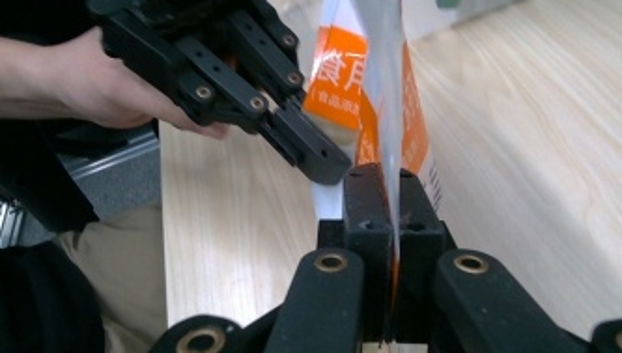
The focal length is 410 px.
Prompt: Compute the depth of the surface at [40, 197] in camera coordinates. Roughly is fine. Write numbers in words.
Response: Fifty centimetres

Prompt: How far is the surface at [53, 279] from where the picture was taken? Roughly is fine. Write numbers in words.
Response: Thirty-six centimetres

Prompt: What distance separates the surface at [204, 251] from the surface at [589, 2]? Roughly is fine. Write numbers in words.
Response: Thirty-five centimetres

Prompt: How far is the surface at [170, 340] from me, looking through this camera? Roughly is fine. Write numbers in words.
Response: Six centimetres

Prompt: How distant is the surface at [232, 213] from the surface at [40, 197]? Roughly is fine. Write numbers in words.
Response: Thirty-five centimetres

Prompt: So how far away from us is the surface at [232, 213] in this picture? Roughly is fine. Write numbers in words.
Response: Twenty-eight centimetres

